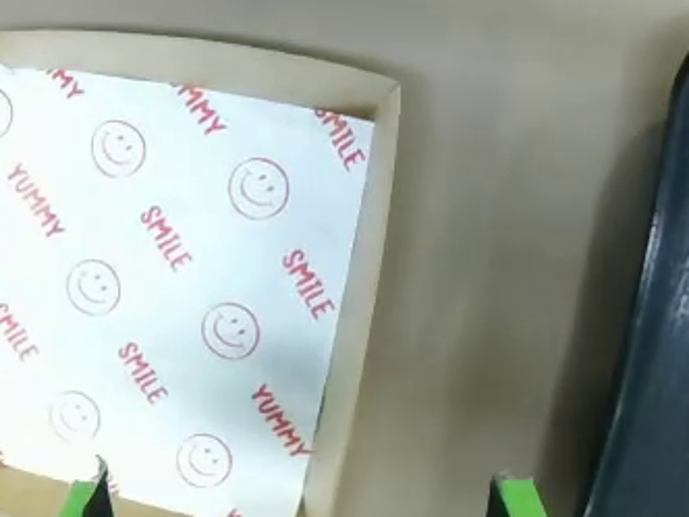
Q1. how far is the empty lined box at (140, 281) from the point at (646, 11) in real life
A1. roughly 17.0cm

Q2. Say the depth of the point at (646, 11).
A2. roughly 19.8cm

Q3. What distance separates the empty lined box at (140, 281) from the camera?
A3. roughly 22.3cm

Q4. I'd like the distance from the camera to the point at (507, 96).
A4. roughly 20.6cm

Q5. I need to know: is the point at (142, 302) over 30cm from the camera?
A5. no

Q6. What is the distance between the camera and the point at (171, 34)?
A6. roughly 21.1cm

